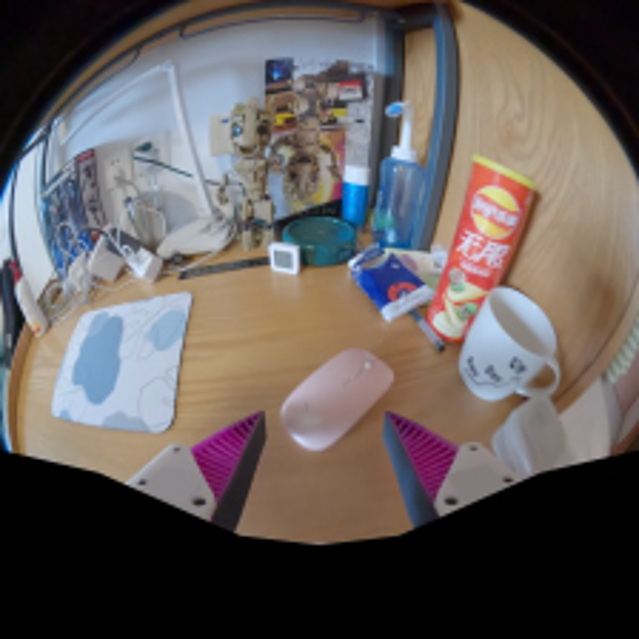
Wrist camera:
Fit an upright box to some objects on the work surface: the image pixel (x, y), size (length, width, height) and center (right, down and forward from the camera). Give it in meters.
pink computer mouse: [335, 397]; [0.106, 0.055, 0.025]; [0.017, 0.070, 0.215] m

